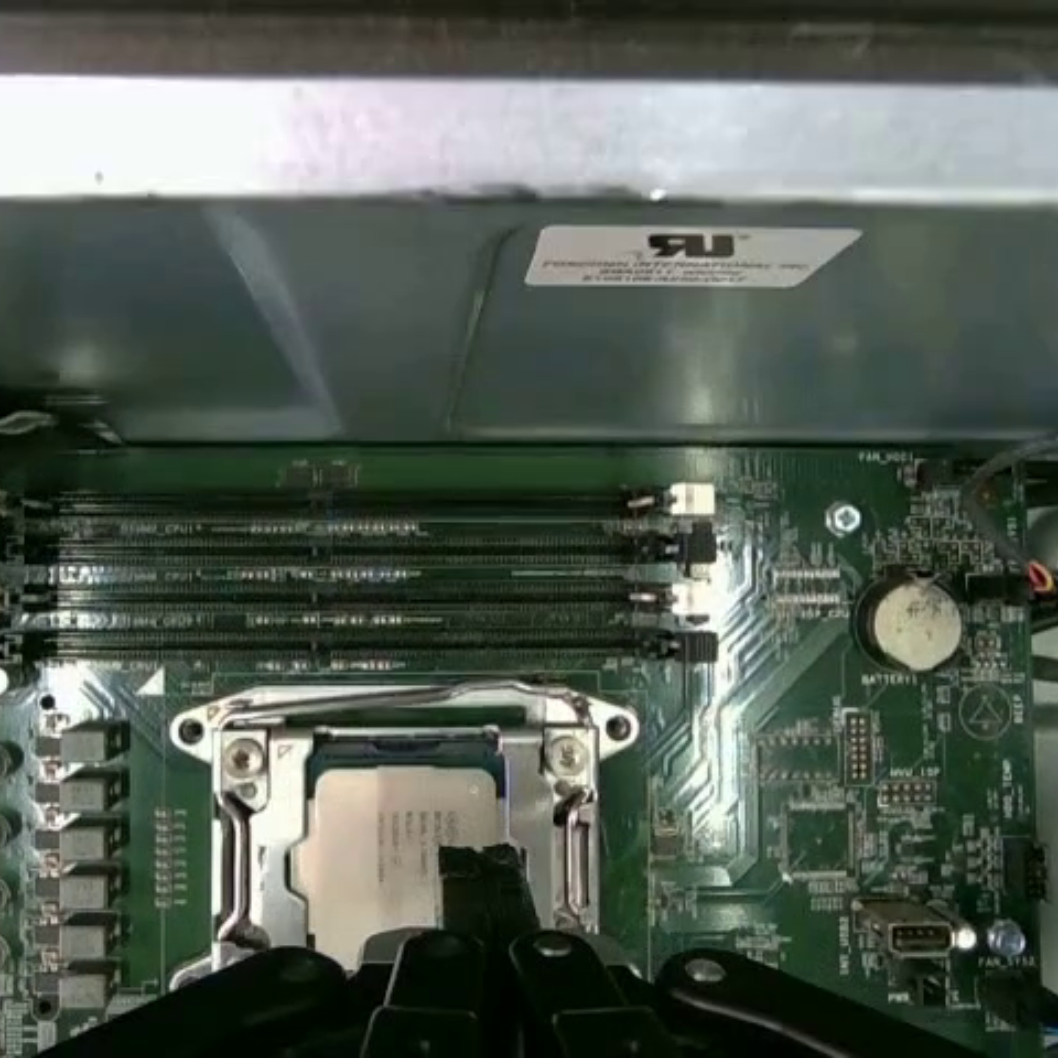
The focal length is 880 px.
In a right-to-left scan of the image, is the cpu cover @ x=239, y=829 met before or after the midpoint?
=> After
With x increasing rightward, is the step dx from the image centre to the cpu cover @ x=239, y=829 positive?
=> No
